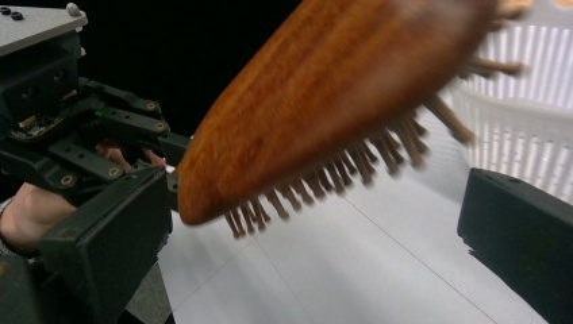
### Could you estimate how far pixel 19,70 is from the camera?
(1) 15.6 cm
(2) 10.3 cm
(1)

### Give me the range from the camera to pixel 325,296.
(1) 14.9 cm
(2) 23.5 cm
(2)

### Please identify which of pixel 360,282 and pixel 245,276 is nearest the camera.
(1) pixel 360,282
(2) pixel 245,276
(1)

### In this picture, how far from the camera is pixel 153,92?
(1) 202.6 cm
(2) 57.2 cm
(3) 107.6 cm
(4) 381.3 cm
(3)

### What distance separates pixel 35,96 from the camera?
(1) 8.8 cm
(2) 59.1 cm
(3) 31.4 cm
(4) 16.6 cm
(4)

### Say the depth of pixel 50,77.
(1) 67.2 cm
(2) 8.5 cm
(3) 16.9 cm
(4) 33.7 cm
(3)

